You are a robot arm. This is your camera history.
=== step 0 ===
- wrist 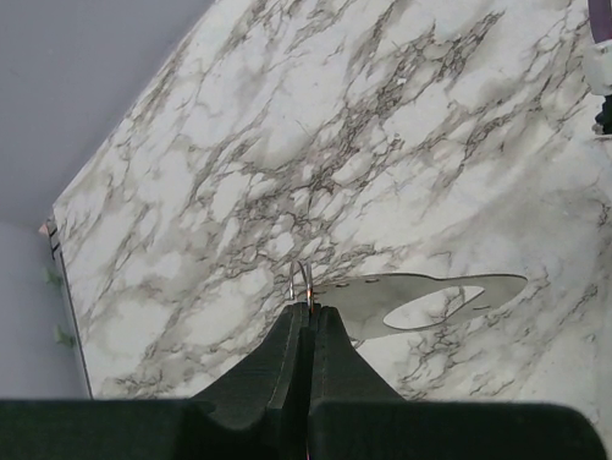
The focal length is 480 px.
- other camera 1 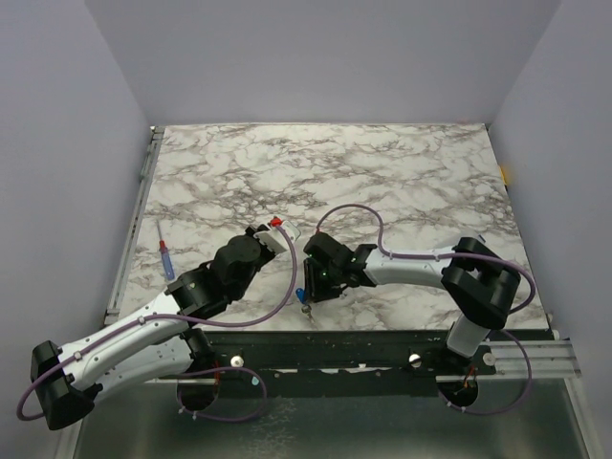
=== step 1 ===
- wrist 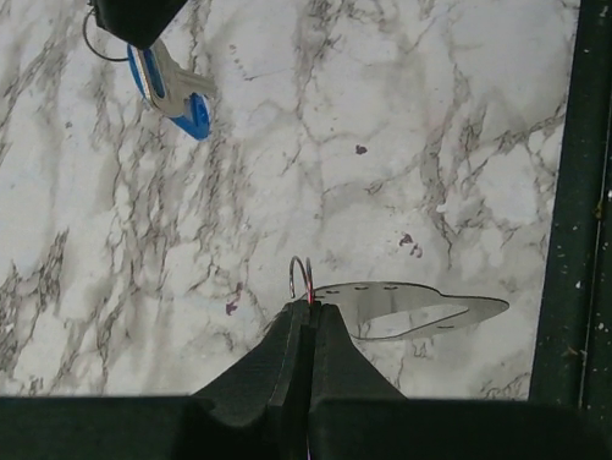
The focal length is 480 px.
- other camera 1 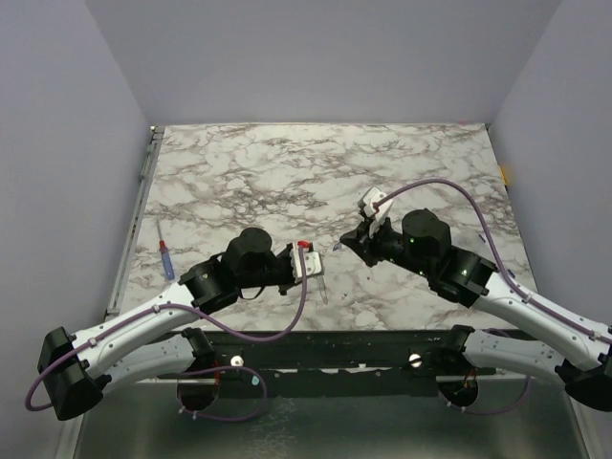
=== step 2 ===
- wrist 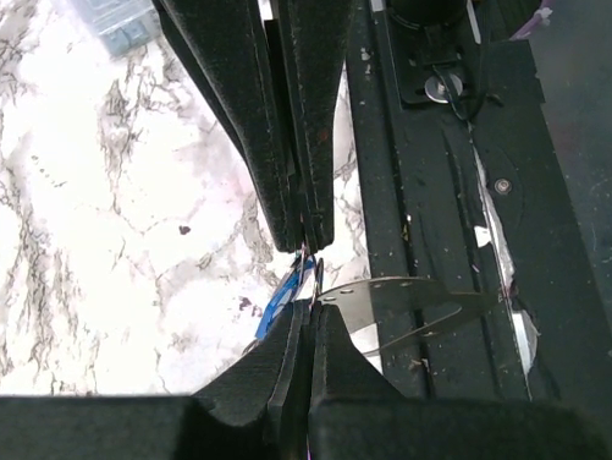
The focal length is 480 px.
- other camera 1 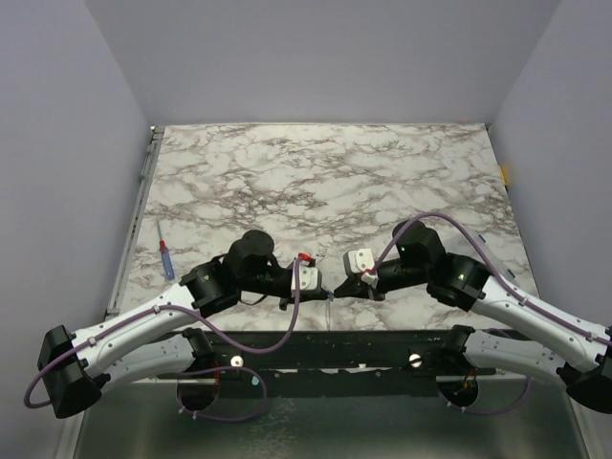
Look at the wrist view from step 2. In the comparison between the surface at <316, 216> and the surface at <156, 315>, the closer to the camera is the surface at <316, 216>.
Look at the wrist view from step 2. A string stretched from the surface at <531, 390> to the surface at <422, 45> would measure 289mm.
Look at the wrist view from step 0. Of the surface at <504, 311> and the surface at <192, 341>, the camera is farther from the surface at <192, 341>.
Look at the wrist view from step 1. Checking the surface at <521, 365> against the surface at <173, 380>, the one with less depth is the surface at <521, 365>.
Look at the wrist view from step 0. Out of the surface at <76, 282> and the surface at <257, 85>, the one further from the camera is the surface at <76, 282>.
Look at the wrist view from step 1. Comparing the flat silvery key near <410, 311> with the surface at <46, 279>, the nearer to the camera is the flat silvery key near <410, 311>.
